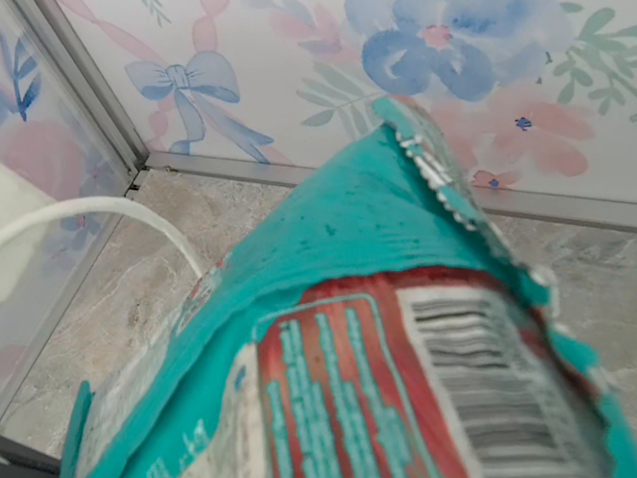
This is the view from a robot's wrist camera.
Query: Compare the depth of the point at (178, 194) and the point at (428, 426). Which is farther?
Options: the point at (428, 426) | the point at (178, 194)
Result: the point at (178, 194)
Query: Depth to the point at (391, 336), please.
Options: 37.8 centimetres | 4.5 centimetres | 18.6 centimetres | 9.2 centimetres
Result: 9.2 centimetres
Query: I want the one farther from the camera, the point at (331, 430) or the point at (399, 43).
Options: the point at (331, 430) | the point at (399, 43)
Result: the point at (399, 43)
Query: How far is the point at (134, 148) from where the picture was taken?
Options: 35.9 centimetres | 69.1 centimetres | 133.1 centimetres
Result: 69.1 centimetres
Query: I need the actual distance from the point at (399, 43) to the point at (134, 148), not the on-screen one.
Options: 76.8 centimetres | 37.3 centimetres | 325.7 centimetres | 158.2 centimetres
Result: 37.3 centimetres
Query: Distance of the point at (347, 411) from the lens?
Options: 22.0 centimetres | 8.6 centimetres | 5.4 centimetres | 13.7 centimetres
Result: 8.6 centimetres
Query: What is the Euclidean distance between the point at (391, 336) and the point at (428, 426)? Give it in cm.
Result: 1.4 centimetres
